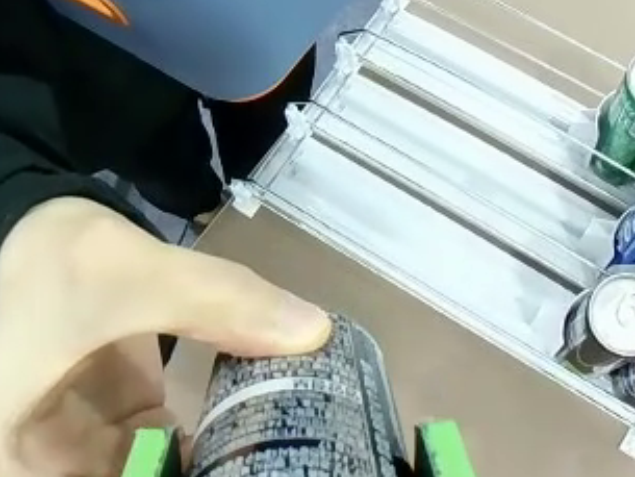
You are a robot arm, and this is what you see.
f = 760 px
### The dispenser at pixel (446,171) vs the surface at (436,471), which is nearer the lens?
surface at (436,471)

### Who's closer to the camera, the surface at (15,263) or the surface at (525,111)?
surface at (15,263)

### Which object, the surface at (567,144) or the surface at (338,400), has more distance to the camera?
surface at (567,144)

### From this vantage point, how far off is the surface at (569,450)? In mm, please. Number only.
531

### Has the surface at (594,23) got more than 1000 mm of space between it and the camera?
No

